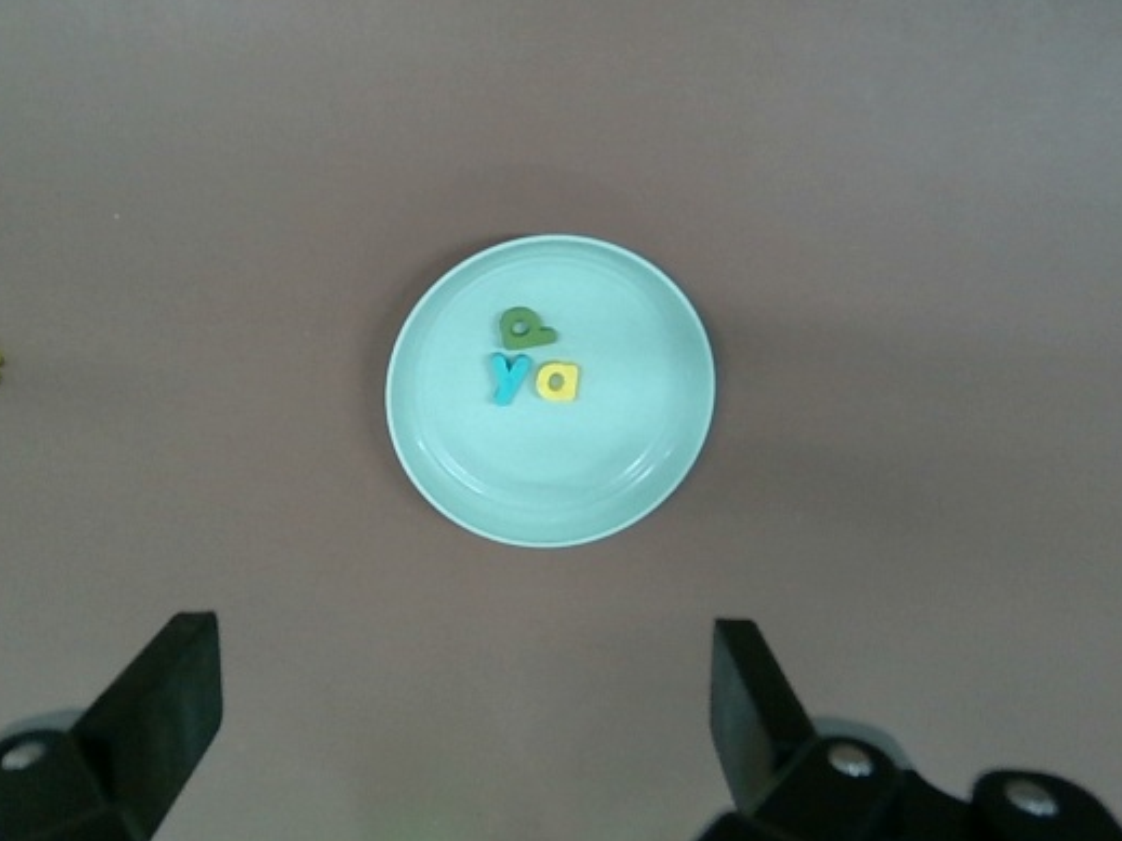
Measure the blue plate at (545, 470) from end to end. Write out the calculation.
Real size ≈ 19.8 cm
Opposite edges: (388, 391), (714, 391)
Size in the image = 714 - 388 = 326 px
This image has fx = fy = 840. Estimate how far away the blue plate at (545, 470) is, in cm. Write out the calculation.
Distance = focal length × real size / size in the image = 840 × 19.8 / 326 = 51.0 cm
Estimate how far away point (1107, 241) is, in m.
0.529
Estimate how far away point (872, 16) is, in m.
0.484
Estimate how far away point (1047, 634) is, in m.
0.601
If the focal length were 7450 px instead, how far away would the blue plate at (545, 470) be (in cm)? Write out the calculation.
Distance = focal length × real size / size in the image = 7450 × 19.8 / 326 = 452.5 cm
